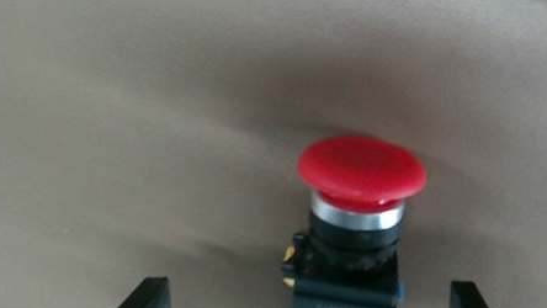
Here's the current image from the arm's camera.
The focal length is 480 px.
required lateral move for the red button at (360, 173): Right
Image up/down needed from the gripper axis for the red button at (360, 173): Up
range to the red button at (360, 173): 0.14 m
